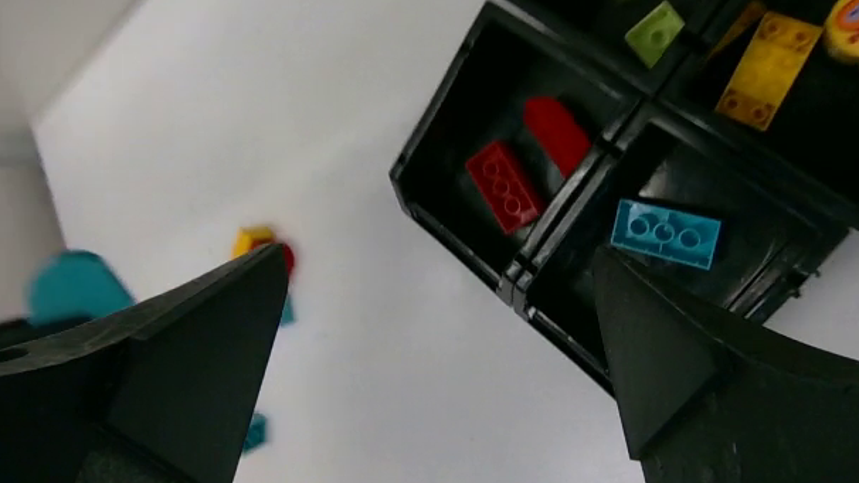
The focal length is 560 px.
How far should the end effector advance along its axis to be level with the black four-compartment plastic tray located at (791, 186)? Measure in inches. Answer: About 3.9 in along the axis.
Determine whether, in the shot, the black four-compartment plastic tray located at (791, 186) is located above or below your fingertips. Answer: The black four-compartment plastic tray located at (791, 186) appears above the fingertips in the shot.
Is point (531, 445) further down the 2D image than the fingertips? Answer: Yes.
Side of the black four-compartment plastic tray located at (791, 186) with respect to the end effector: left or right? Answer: Looks like right.
